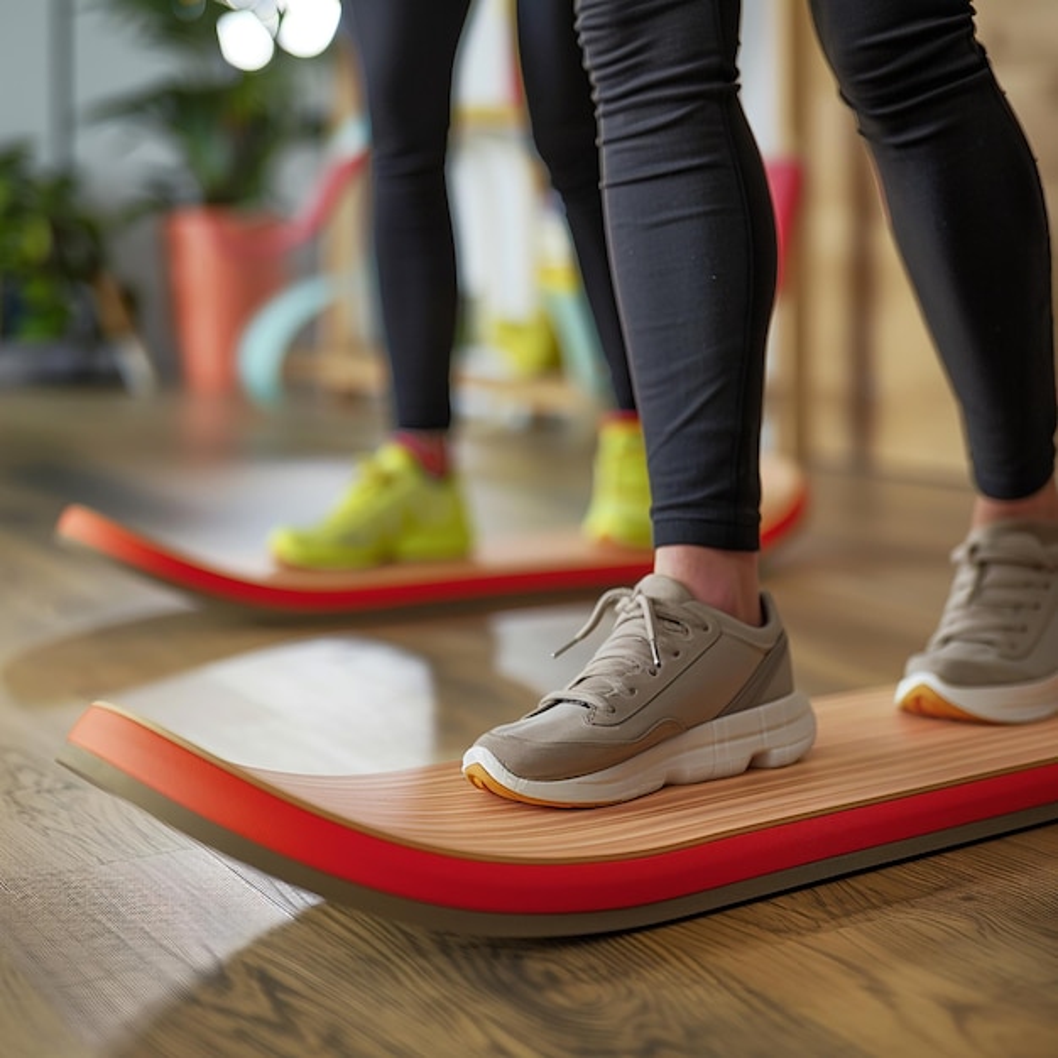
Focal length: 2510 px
Query: How far from the camera would you say the red curved edge of balance board near [401, 578] is?
[A] 4.5 feet [B] 2.2 feet [C] 9.0 feet
Result: C
Query: distance camera pixel [1008, 805]
[A] 6.6 feet [B] 27.4 feet [C] 55.7 feet [D] 13.5 feet
Result: A
Query: Judge whether the gray sneaker near [653, 707] lies more than 9.7 feet away from the camera.
[A] Yes [B] No
Result: B
Query: Quick one: how much further out is the neon yellow sneaker near [382, 519] than pixel [751, 654]?
[A] 5.7 feet [B] 2.6 feet
Result: B
Query: Give the depth of pixel [134, 595] relative to the camera.
[A] 15.5 feet [B] 9.3 feet [C] 26.0 feet [D] 5.5 feet
Result: B
Query: Depth reading at pixel [278, 631]?
[A] 24.1 feet [B] 14.5 feet [C] 8.8 feet [D] 5.3 feet
Result: C
Query: How far is the neon yellow sneaker near [382, 519] located from the red curved edge of balance board near [401, 578]?
[A] 0.3 feet [B] 0.2 feet
Result: A
